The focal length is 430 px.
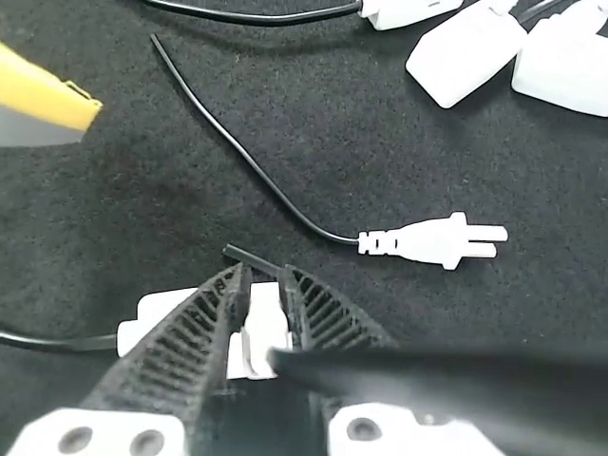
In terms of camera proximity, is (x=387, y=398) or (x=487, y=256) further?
(x=487, y=256)

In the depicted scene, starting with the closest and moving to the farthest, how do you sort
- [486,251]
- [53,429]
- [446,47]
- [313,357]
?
1. [53,429]
2. [313,357]
3. [486,251]
4. [446,47]

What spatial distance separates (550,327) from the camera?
0.557ft

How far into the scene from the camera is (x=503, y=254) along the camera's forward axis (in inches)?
6.98

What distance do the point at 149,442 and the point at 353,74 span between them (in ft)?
0.553

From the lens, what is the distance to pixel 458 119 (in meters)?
0.195

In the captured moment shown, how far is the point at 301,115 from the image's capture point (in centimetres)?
18.6

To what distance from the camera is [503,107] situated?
7.86 inches

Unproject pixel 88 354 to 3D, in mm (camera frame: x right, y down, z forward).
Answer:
(-72, 46, 149)

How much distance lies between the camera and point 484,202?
18.3 centimetres

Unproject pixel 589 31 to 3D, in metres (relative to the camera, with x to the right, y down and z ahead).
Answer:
(0.122, -0.079, 0.180)

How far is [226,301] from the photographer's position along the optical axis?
0.113 m

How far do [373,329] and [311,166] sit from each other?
0.093m

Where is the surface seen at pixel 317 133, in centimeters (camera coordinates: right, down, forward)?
(0.8, -3.8, 18.4)

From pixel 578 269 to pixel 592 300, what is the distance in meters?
0.013

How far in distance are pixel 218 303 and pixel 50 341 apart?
0.250 feet

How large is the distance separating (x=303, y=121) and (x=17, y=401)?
0.481 ft

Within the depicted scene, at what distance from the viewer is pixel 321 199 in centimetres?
17.6

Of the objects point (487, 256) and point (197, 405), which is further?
point (487, 256)

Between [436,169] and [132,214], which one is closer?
[132,214]

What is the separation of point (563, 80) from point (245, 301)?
0.173 m

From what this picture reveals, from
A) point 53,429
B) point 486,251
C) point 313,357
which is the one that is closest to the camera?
point 53,429

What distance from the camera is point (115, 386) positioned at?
0.085 meters
